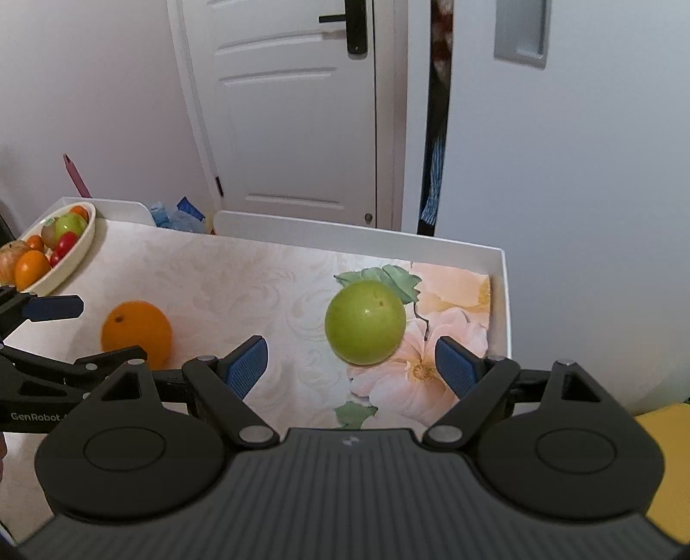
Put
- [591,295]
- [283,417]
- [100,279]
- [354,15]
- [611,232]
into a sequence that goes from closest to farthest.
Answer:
1. [283,417]
2. [611,232]
3. [100,279]
4. [591,295]
5. [354,15]

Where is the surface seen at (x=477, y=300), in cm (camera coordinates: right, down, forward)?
(10.1, 2.8, 23.8)

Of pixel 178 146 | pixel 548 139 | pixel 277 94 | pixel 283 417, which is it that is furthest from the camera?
pixel 178 146

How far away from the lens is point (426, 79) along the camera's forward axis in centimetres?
22.9

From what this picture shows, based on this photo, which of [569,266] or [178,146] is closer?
[569,266]

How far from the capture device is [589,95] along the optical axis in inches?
7.30

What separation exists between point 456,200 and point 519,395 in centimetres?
25.0

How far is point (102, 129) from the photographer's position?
30.64 inches

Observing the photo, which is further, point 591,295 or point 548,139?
point 591,295

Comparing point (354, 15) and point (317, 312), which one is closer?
point (317, 312)

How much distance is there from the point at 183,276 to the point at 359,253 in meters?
0.171

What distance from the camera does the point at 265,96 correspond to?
41.97 inches

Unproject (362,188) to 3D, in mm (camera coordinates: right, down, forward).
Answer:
(56, -303, 1242)

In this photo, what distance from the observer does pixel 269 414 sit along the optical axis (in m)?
0.187

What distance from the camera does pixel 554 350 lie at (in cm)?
41.2

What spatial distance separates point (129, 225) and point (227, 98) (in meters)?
0.992

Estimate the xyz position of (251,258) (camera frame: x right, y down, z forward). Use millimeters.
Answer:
(-91, -6, 293)

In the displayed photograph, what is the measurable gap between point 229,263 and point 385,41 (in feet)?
2.965

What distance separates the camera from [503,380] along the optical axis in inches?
3.01

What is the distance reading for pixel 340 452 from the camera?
0.170 ft

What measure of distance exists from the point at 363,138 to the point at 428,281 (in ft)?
3.145

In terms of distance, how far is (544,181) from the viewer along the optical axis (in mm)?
255

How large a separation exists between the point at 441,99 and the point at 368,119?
2.860 feet
